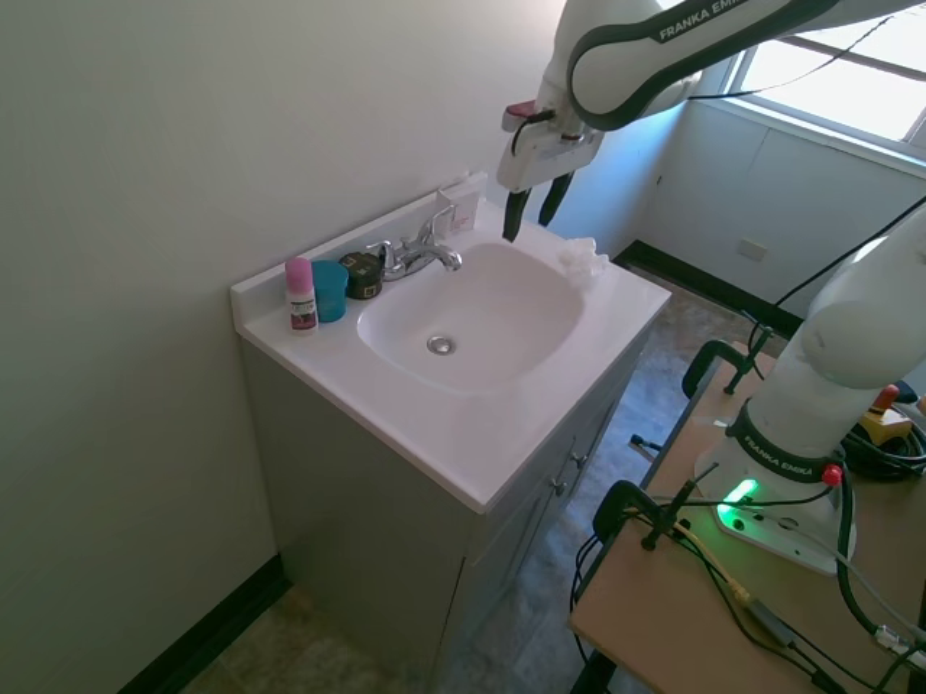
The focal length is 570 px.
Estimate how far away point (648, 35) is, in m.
0.55
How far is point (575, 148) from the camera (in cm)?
80.6
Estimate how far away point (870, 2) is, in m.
0.49
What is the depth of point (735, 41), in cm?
51.8
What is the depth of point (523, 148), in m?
0.73
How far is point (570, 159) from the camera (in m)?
0.82
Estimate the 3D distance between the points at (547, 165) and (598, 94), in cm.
18.7
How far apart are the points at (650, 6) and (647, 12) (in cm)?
0.7
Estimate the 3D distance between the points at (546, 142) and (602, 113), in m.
0.14
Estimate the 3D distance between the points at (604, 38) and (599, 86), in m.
0.05
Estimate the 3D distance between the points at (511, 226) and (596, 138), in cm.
17.7
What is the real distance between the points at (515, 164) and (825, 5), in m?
0.35
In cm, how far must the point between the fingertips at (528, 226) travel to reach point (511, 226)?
5.1
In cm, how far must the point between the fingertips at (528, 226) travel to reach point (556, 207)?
5.3
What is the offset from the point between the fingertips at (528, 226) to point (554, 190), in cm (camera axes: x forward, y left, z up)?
-1.2, -3.9, 5.3
